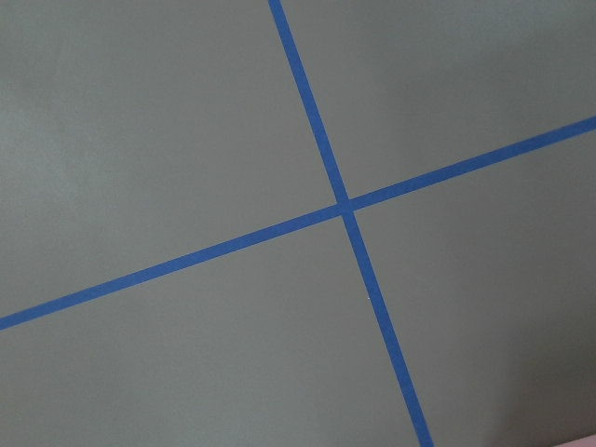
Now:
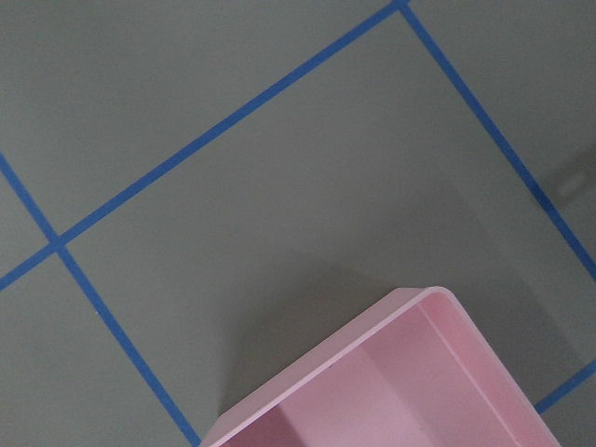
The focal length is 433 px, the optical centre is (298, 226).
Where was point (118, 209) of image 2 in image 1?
[425, 190]
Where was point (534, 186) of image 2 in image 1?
out of view
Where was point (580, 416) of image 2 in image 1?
out of view
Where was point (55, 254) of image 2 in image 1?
[340, 217]
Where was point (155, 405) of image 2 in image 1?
[401, 427]
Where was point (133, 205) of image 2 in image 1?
[444, 190]
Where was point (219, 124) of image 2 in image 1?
[573, 127]
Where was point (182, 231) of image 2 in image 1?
[493, 238]
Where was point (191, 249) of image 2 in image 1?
[497, 261]
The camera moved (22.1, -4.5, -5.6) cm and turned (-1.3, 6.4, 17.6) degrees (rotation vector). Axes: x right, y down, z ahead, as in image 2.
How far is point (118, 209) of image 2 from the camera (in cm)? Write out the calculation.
Match in image 1: (425, 190)
Lens distortion: small
Corrected for the turn = (425, 190) rotated by (1.3, -6.4, -17.6) degrees = (357, 153)
Parallax in x = 357 - 118 = 239 px
Pixels from centre = 357 - 298 = 59 px
Depth = (focal length * move right - pixels from centre * move ahead) / parallax = (433 * 22.1 - 59 * (-5.6)) / 239 = (9569.3 - (-330.4)) / 239 = 9899.7 / 239 = 41.4 cm
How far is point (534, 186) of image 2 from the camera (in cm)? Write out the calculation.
Match in image 1: out of view, so can't triangulate
Depth by eye ~ 41.8 cm
